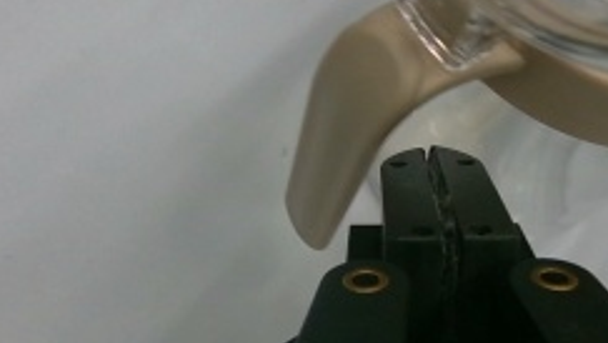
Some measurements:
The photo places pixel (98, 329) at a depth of 14.8 centimeters.
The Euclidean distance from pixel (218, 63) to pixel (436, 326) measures 13.1 centimeters.
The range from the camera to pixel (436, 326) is 8.2 centimeters.
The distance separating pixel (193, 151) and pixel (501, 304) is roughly 11.8 centimeters.
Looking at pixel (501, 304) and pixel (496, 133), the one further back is pixel (496, 133).
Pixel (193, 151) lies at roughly 17.3 centimeters from the camera.
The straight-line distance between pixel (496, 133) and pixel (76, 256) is 13.7 centimeters.
